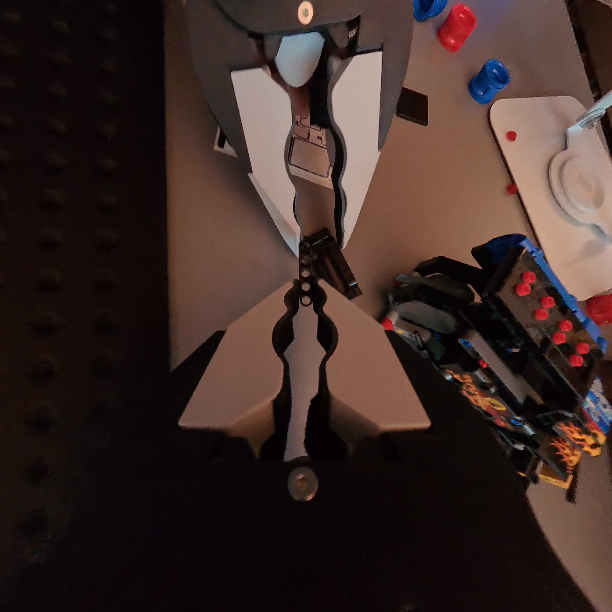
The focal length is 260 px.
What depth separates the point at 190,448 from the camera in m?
0.059

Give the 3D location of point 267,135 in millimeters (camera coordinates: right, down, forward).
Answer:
(-19, -85, 127)

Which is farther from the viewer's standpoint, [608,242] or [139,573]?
[608,242]

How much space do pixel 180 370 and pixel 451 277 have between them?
156 millimetres

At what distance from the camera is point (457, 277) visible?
0.155m

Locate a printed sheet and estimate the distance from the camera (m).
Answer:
(309, 155), 0.204 m

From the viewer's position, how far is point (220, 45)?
105 mm

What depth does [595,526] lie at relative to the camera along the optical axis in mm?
218

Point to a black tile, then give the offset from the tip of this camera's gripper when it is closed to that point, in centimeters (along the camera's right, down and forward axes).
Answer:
[412,107], offset (9.9, -17.1, 8.8)

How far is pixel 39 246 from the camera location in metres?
0.129

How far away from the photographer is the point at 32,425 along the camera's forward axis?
117 millimetres

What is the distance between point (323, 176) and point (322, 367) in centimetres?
17.5

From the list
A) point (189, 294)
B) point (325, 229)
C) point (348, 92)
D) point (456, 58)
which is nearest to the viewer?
point (348, 92)

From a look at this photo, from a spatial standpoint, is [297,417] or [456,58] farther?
[456,58]

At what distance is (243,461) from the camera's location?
0.053 meters

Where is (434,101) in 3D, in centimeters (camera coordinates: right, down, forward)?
(12.7, -20.1, 25.3)

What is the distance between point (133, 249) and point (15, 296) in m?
0.055

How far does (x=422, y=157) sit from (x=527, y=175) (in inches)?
4.94

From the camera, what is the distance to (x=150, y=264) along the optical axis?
14.8 cm
